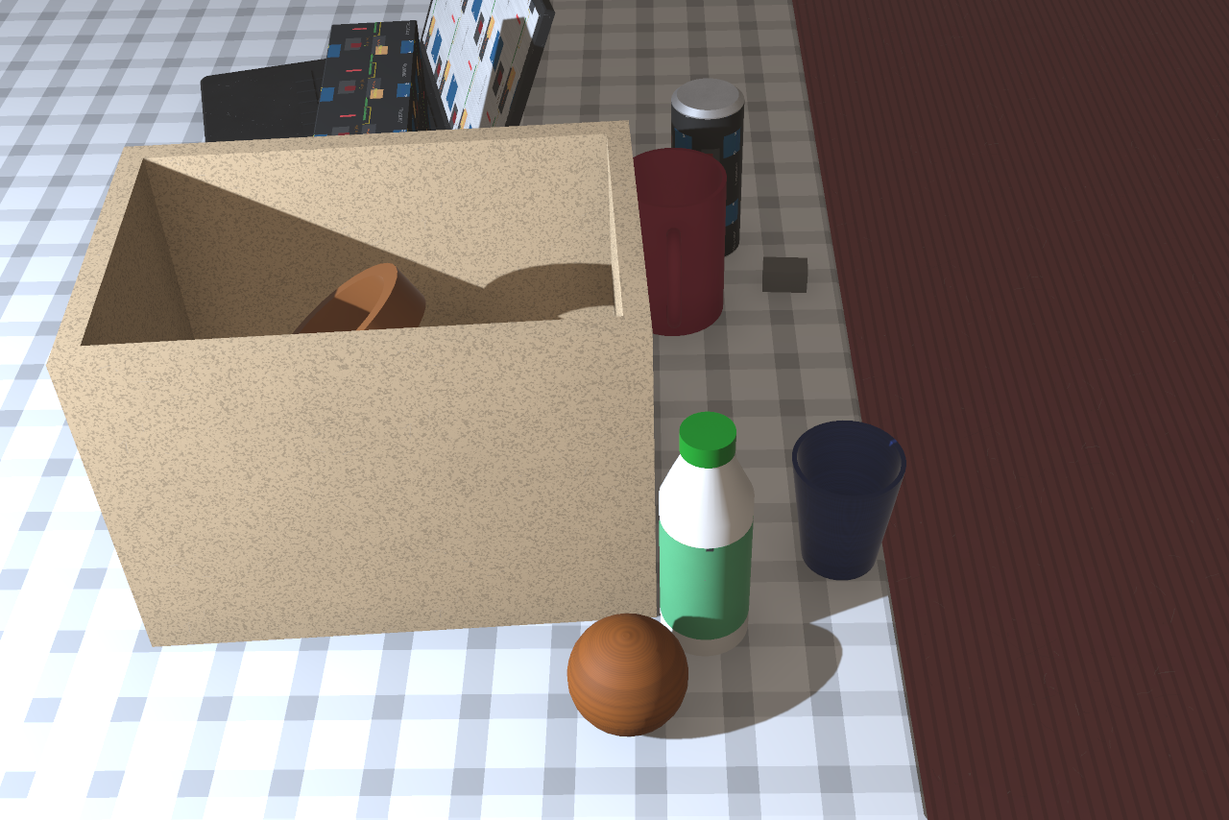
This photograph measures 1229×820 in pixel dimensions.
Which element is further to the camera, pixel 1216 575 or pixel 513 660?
pixel 1216 575

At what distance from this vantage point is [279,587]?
0.848 metres

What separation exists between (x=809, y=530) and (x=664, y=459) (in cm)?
13.8

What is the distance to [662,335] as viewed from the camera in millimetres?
1079

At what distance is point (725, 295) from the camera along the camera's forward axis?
1112 millimetres

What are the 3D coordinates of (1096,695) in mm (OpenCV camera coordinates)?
(515, 305, 1581)

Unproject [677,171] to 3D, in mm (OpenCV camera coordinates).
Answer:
(45, -172, 1067)

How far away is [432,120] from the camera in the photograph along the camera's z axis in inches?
50.55

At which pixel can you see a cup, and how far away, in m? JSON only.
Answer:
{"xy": [840, 519], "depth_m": 0.855}

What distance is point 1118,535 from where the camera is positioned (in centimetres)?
175.0

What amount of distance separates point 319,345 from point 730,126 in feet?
1.428

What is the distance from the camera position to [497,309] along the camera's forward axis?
37.68 inches

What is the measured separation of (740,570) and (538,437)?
0.140 meters

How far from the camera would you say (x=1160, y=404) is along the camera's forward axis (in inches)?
75.42

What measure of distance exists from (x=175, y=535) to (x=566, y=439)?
22.5 centimetres

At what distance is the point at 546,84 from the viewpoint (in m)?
1.349

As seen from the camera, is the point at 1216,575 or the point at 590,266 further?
the point at 1216,575

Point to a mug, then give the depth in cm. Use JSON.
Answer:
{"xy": [682, 237], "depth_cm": 101.9}

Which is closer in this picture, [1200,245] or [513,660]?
[513,660]
